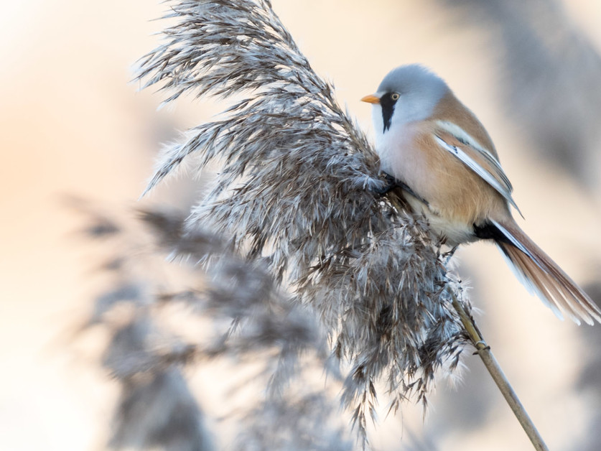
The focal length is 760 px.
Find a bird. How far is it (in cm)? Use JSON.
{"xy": [460, 180], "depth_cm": 31.1}
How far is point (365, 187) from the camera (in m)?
0.28
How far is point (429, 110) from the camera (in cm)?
33.0
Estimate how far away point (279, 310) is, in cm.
39.2
